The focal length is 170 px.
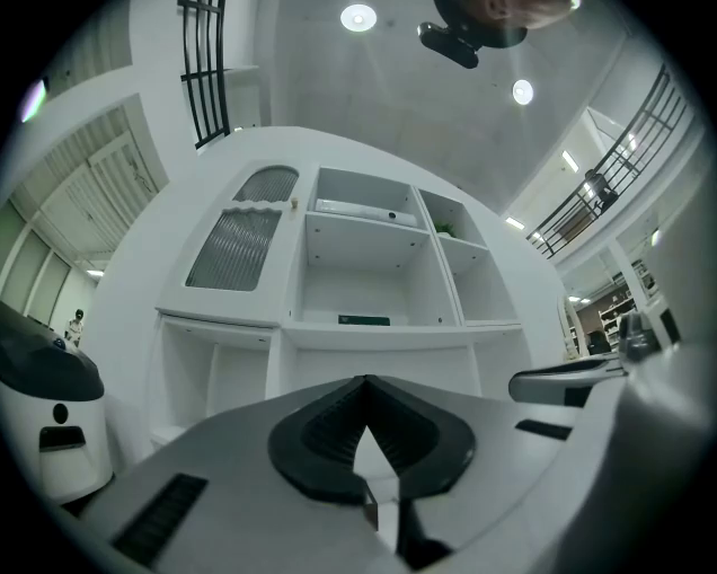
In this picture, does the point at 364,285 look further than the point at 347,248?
Yes

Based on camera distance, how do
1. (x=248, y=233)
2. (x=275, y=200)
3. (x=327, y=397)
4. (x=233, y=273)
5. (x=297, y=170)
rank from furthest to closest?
(x=297, y=170), (x=275, y=200), (x=248, y=233), (x=233, y=273), (x=327, y=397)

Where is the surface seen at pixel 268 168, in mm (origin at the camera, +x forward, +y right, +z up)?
(517, -332, 440)

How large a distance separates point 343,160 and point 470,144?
107.82 inches

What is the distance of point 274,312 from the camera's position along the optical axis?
0.279 meters

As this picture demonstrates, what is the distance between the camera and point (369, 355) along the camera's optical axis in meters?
0.512

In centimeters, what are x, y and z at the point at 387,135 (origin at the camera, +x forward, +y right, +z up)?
(245.8, 50.9, 272.8)

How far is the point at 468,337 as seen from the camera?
0.430 m

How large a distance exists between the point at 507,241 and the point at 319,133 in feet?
7.713

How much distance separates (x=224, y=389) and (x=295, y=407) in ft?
1.689

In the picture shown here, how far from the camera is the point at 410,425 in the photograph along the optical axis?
0.206 ft

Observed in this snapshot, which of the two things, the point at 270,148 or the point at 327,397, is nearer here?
the point at 327,397

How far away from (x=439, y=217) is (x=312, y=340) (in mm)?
798

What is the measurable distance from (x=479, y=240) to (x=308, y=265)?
696mm

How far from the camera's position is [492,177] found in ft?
8.061

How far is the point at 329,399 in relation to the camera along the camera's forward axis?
74 mm

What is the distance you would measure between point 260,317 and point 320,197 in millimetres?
621

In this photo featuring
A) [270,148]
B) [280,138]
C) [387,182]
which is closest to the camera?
[387,182]

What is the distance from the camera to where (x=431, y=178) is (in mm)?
1478

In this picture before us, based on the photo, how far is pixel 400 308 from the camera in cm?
62.9

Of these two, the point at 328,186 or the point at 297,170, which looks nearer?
the point at 297,170

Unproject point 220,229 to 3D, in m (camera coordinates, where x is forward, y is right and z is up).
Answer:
(0.351, -0.349, 0.146)

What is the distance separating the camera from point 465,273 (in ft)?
2.234
